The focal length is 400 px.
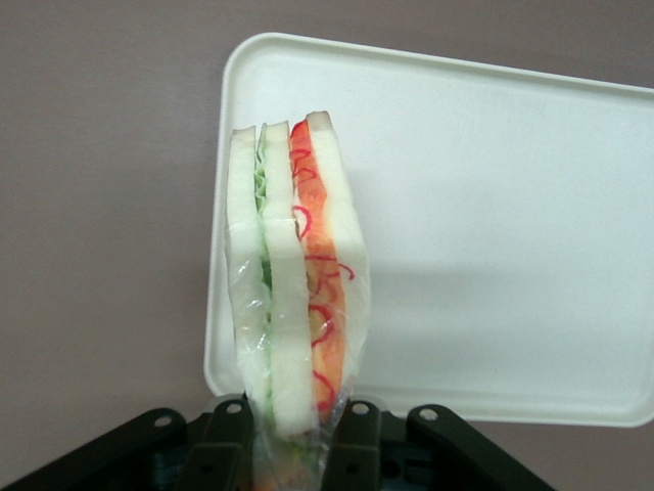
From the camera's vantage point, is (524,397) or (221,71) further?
(524,397)

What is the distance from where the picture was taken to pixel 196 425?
0.118 m

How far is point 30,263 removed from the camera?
0.919 ft

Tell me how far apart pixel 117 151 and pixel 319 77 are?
0.150 meters

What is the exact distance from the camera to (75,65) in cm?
26.4

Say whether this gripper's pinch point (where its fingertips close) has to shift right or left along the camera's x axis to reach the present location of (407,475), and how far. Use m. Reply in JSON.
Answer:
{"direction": "right", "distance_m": 0.033}

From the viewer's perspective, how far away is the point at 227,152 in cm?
27.8

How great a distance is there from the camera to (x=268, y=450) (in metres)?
0.119

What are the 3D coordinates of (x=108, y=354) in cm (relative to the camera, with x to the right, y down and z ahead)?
(-16.5, 7.7, 29.5)

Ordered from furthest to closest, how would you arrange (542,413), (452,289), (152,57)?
1. (542,413)
2. (452,289)
3. (152,57)

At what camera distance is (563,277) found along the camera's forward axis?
313 millimetres

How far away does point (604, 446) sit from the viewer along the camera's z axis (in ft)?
1.117

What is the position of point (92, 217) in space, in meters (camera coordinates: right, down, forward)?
(-0.168, -0.024, 0.279)

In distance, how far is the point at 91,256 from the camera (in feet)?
0.929

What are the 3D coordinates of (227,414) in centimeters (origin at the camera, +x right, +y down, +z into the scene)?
(-3.0, 4.8, 11.5)

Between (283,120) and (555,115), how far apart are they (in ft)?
0.661

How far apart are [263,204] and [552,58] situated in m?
0.261

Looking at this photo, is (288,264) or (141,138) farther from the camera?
(141,138)

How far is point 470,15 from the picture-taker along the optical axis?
280mm

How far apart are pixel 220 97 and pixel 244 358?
209 millimetres

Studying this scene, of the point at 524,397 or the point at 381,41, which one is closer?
the point at 381,41

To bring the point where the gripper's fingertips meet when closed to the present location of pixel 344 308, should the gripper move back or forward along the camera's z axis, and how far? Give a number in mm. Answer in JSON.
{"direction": "back", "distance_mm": 27}

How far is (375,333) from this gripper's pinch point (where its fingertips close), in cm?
15.1

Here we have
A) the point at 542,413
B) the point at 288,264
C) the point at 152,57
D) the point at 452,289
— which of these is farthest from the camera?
the point at 542,413

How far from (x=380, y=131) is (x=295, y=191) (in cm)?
14.7

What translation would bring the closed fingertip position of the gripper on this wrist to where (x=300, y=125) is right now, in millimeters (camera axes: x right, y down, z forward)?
(-2, -112, 25)

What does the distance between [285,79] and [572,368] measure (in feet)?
1.055
